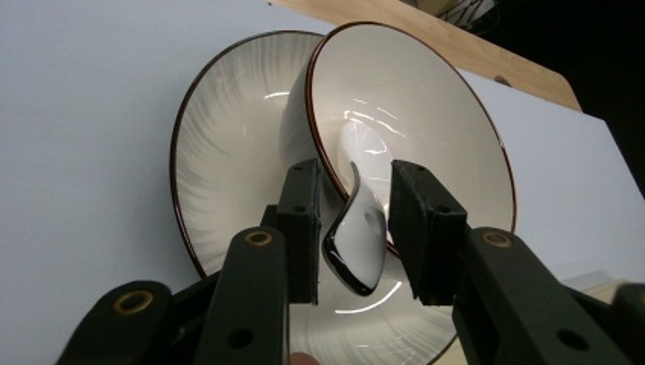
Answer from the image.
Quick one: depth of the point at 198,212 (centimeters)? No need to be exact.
13 centimeters
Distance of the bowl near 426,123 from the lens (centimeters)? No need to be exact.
18 centimeters
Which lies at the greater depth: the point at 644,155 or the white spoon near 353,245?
the point at 644,155
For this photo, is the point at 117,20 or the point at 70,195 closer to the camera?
the point at 70,195
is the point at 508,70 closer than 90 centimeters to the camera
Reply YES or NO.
YES
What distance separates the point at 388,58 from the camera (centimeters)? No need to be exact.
16 centimeters
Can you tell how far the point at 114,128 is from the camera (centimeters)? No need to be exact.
15 centimeters
